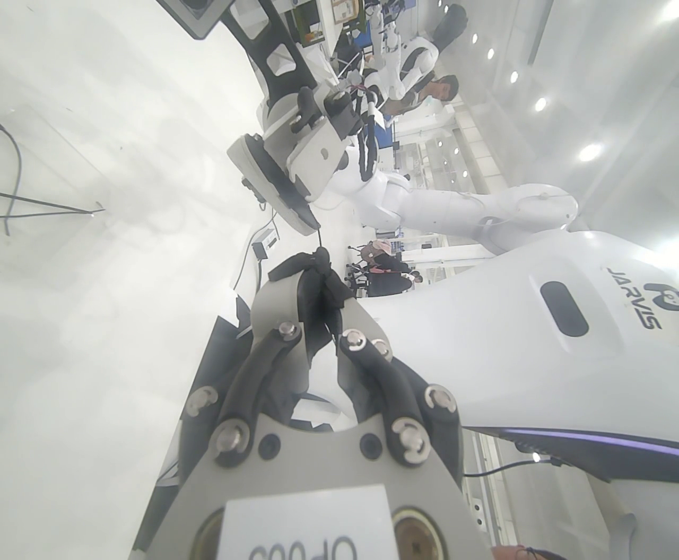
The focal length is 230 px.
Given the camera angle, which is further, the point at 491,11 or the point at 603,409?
the point at 491,11

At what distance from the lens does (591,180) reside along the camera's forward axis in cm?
336.0

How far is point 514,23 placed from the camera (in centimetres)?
411.0

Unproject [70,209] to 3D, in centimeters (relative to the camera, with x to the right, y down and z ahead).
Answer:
(-24.5, -6.6, 22.7)

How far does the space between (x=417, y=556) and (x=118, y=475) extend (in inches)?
13.71

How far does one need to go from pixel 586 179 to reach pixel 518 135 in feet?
5.20

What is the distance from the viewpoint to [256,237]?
1.68m

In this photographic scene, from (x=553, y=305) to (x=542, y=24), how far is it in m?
6.01

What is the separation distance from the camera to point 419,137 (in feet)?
17.75

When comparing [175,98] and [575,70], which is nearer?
[175,98]

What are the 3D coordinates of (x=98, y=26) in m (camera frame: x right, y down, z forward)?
(-0.252, -0.278, 0.261)

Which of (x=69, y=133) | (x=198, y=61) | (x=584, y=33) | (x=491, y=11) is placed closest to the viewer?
(x=69, y=133)

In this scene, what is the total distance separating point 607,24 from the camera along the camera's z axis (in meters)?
2.86

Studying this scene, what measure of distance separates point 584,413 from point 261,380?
1.134ft

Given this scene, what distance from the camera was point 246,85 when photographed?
534 millimetres

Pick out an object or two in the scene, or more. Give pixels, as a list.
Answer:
- thin black zip tie (321, 243)

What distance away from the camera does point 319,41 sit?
2.22 m

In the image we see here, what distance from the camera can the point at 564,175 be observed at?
12.248 ft
